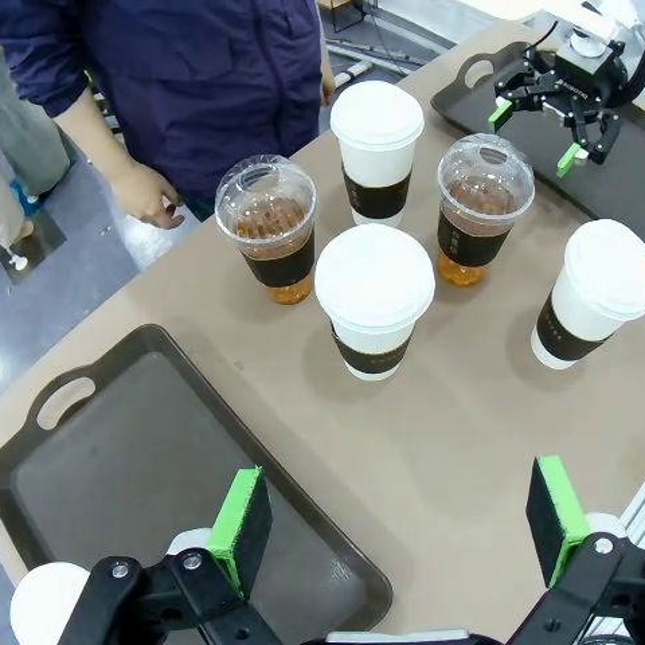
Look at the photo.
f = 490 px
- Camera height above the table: 473 mm
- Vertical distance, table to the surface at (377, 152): 147 mm
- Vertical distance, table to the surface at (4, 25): 285 mm
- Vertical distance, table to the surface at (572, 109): 144 mm
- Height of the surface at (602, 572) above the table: 378 mm
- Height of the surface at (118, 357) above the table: 18 mm
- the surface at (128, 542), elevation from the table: 0 mm
